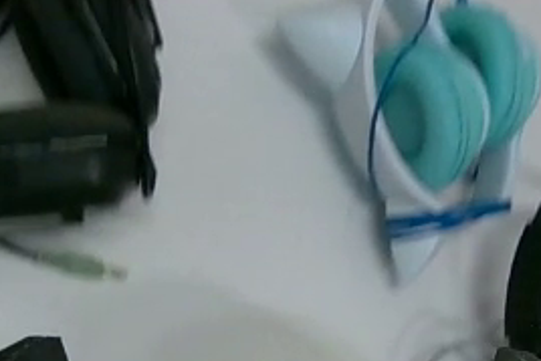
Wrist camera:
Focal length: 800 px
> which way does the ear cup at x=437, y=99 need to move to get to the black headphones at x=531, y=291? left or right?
Right.
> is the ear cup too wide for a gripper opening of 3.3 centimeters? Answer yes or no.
Yes.
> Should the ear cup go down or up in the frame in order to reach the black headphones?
Down.
